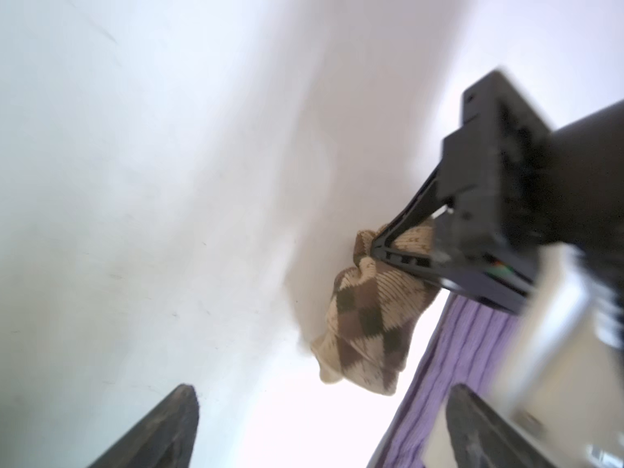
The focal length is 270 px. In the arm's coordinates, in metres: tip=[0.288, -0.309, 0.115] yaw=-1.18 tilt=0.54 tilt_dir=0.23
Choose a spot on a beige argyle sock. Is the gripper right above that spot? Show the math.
Beige argyle sock: at (366, 323)
Where the gripper would land: (307, 331)
Error right in the image ≈ 0.030 m
Error up in the image ≈ 0.015 m
Image right, in the arm's axes = (cos(yaw), sin(yaw)) = (cos(-1.18), sin(-1.18)) = (0.381, -0.925)
Image up, in the arm's axes = (-sin(yaw), cos(yaw)) = (0.925, 0.381)
Move = error right × image right + error up × image up = 0.030 × (0.381, -0.925) + 0.015 × (0.925, 0.381) = (0.025, -0.022) m
Goal = tip + move = (0.288, -0.309) + (0.025, -0.022) = (0.313, -0.331) m
Distance to move = √(0.025² + (-0.022)²) = 0.033 m
Lined up (within 0.02 m)? 0.033 ≥ 0.02, so no
